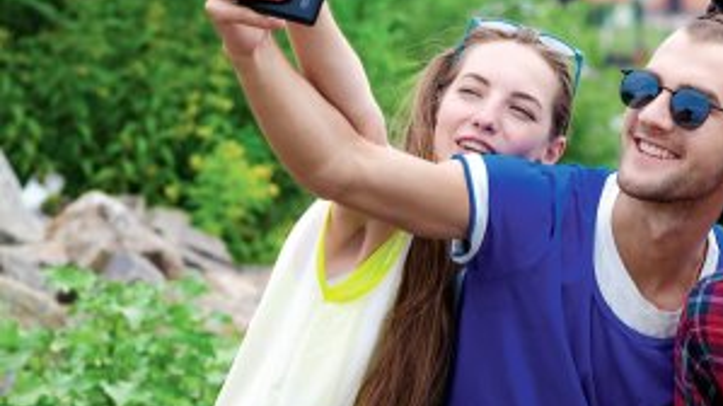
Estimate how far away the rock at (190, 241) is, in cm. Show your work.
Endpoints: (152, 207), (233, 268)
Real size ≈ 39.1 cm
Size in pixels = sqrt((233 - 152)^2 + (268 - 207)^2) = 101 px
Focal length ≈ 2460 px
Depth = focal length * real size / size in pixels = 2460 * 39.1 / 101 = 952.3 cm
